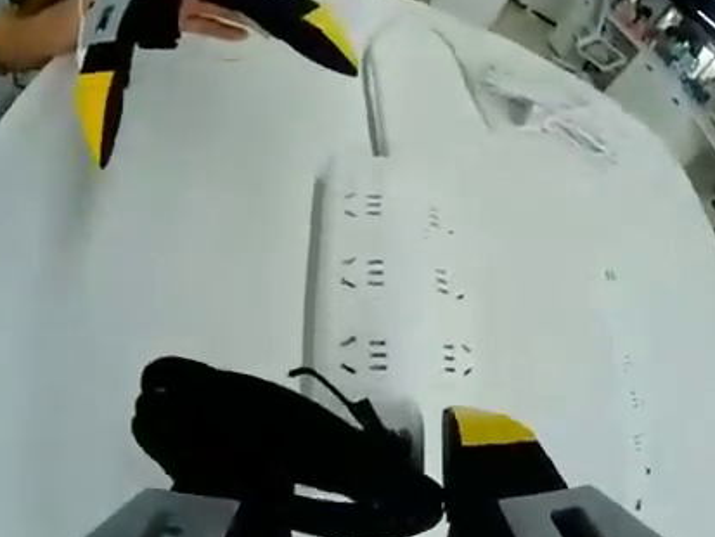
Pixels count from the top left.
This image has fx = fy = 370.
What's the distance from my viewpoint to the strip located at [390, 279]? Report lengths in cm. Round it. Format: JSON
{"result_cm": 21}
Could you check which is nearer to the camera, the point at [139, 459] or the point at [527, 77]? Format: JSON
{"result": "point at [139, 459]"}
Can you tell how far the point at [541, 380] is from the camera? Report lengths in cm. Round it. Format: JSON
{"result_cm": 23}
What distance separates the point at [541, 291] from the camera? Report lengths in cm. Round it. Format: JSON
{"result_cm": 27}
Say which is nearer to the lens: the point at [281, 170] or the point at [537, 142]. Format: JSON
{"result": "point at [281, 170]"}
The point at [520, 75] closer than 30 cm to the lens? Format: JSON
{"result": false}
Tell me the distance between the strip located at [390, 279] and the point at [541, 291]. Report lengths in cm. Round it. Format: JSON
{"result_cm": 14}
